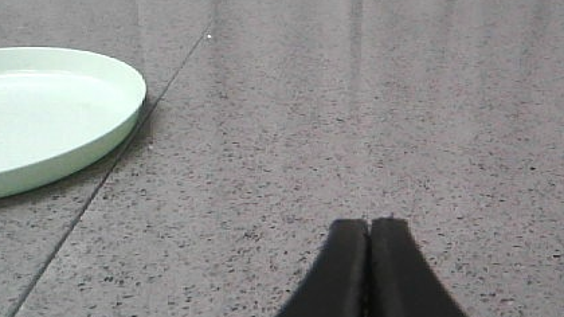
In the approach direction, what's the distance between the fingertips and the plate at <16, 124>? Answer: Roughly 266 millimeters.
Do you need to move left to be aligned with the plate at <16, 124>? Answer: Yes.
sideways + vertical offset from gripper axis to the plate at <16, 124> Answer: Left by 206 millimeters / down by 90 millimeters.
